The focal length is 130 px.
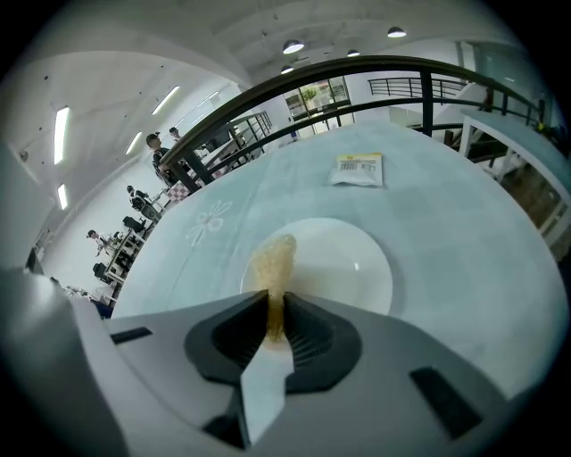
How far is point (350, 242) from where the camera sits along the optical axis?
0.435ft

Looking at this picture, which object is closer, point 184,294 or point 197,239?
point 184,294

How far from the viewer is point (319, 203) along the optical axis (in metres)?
0.201

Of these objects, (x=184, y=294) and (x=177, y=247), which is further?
(x=177, y=247)

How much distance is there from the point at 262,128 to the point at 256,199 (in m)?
4.489

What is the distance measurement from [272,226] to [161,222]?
77.7 cm

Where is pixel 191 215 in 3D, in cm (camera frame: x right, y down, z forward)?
(-30.4, -3.7, 41.8)

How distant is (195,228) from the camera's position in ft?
1.093

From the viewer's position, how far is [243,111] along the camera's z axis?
19.34 inches

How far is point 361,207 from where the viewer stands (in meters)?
0.162

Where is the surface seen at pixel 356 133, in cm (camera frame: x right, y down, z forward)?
(22.7, -27.2, 31.6)

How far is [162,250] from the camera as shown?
14.04 inches

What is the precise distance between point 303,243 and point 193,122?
5.361 meters

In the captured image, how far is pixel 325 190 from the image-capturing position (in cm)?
21.4

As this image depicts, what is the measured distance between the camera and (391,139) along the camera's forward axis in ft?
0.762

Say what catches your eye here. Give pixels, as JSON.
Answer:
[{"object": "yellowish scrubbing sponge", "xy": [272, 261]}]

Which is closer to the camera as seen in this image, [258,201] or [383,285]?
[383,285]

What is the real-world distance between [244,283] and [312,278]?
79 mm
